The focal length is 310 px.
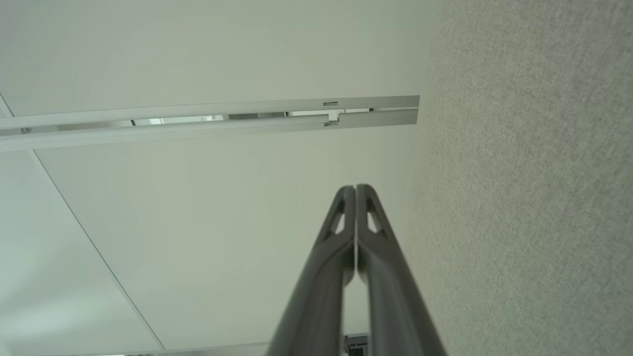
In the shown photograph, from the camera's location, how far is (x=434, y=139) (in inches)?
13.49

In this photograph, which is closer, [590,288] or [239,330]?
[590,288]

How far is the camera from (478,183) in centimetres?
23.8

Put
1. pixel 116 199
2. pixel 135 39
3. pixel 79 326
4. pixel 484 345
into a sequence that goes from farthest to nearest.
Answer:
1. pixel 79 326
2. pixel 116 199
3. pixel 135 39
4. pixel 484 345

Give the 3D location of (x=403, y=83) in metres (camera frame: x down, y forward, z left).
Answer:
(-0.232, 0.723, -0.215)

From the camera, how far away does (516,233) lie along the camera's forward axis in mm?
195

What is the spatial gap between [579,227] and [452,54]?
0.197 m

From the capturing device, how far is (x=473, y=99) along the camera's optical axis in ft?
0.787

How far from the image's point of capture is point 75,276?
1.120 m

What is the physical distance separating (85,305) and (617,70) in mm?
1564

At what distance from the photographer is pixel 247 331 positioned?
132.3cm

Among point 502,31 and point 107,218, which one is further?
point 107,218

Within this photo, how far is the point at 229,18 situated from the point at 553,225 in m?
0.700

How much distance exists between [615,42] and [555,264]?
11.9cm

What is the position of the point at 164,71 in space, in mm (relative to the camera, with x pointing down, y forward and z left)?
(-248, 731, 348)

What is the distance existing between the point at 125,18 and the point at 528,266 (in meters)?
0.829

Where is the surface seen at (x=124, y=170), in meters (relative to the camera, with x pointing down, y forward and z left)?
(-0.020, 0.879, 0.522)

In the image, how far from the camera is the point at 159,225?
0.988m

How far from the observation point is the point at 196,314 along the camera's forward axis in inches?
49.42

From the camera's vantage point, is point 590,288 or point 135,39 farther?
point 135,39

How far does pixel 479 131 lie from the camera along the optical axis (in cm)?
23.4

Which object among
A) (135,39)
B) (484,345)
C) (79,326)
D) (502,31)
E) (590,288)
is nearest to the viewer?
(590,288)

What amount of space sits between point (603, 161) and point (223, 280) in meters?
1.173
